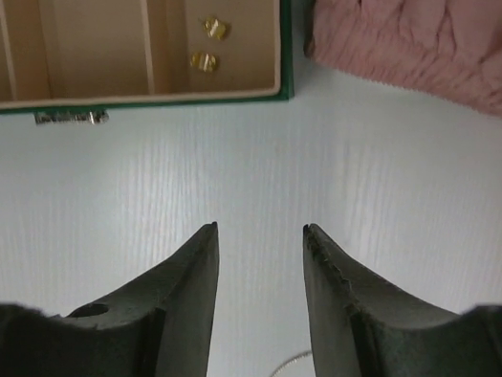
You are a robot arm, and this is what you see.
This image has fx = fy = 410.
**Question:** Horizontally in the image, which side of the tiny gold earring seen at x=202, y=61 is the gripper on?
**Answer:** Right.

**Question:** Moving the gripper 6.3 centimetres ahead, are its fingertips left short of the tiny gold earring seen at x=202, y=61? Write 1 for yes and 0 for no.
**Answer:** 1

